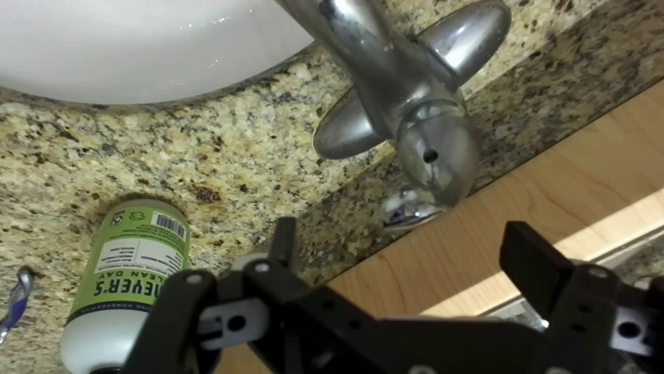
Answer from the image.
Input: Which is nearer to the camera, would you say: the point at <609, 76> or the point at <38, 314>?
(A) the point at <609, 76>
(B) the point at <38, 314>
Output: (A) the point at <609, 76>
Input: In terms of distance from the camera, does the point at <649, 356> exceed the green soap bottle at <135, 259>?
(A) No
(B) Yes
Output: (A) No
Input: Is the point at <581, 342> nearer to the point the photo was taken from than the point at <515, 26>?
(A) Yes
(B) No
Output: (A) Yes
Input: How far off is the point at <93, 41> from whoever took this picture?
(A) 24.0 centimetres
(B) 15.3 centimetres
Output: (A) 24.0 centimetres
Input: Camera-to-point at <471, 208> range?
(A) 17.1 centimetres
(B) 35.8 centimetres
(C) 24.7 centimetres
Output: (C) 24.7 centimetres
